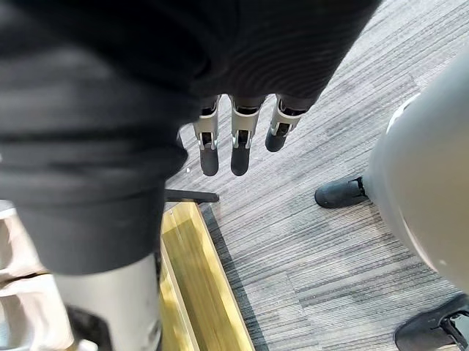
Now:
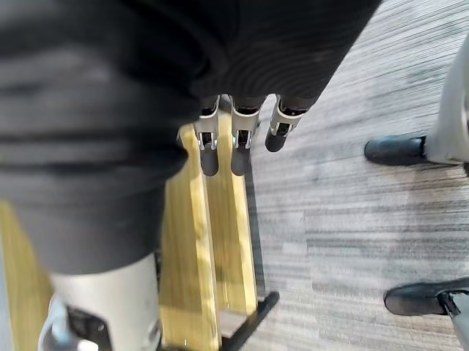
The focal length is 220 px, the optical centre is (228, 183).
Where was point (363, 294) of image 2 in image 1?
[375, 343]
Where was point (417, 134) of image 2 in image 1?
[353, 176]
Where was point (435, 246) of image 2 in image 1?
[416, 272]
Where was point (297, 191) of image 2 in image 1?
[273, 252]
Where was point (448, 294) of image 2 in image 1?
[449, 319]
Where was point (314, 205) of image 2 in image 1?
[293, 262]
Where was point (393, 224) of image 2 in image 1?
[370, 261]
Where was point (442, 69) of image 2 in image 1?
[351, 118]
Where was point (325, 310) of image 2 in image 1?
out of view
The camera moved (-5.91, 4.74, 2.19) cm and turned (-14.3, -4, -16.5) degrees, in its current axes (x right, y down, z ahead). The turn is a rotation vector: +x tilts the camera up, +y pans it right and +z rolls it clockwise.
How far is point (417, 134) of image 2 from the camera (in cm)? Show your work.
Match in image 1: (353, 176)
Lens distortion: small
Without the rotation = (353, 176) rotated by (14.3, 4, 16.5) degrees = (381, 160)
Shift in x = 381 - 417 = -36 px
Pixels from centre = 381 - 228 = 153 px
Depth = (focal length * move right - pixels from centre * move ahead) / shift = (220 * (-5.91) - 153 * 2.19) / (-36) = (-1300.2 - 335.07) / (-36) = -1635.27 / (-36) = 45.4 cm
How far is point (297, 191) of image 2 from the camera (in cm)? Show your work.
Match in image 1: (273, 252)
Lens distortion: small
Without the rotation = (273, 252) rotated by (14.3, 4, 16.5) degrees = (273, 208)
Shift in x = 273 - 297 = -24 px
Pixels from centre = 273 - 228 = 45 px
Depth = (focal length * move right - pixels from centre * move ahead) / shift = (220 * (-5.91) - 45 * 2.19) / (-24) = (-1300.2 - 98.55) / (-24) = -1398.75 / (-24) = 58.3 cm
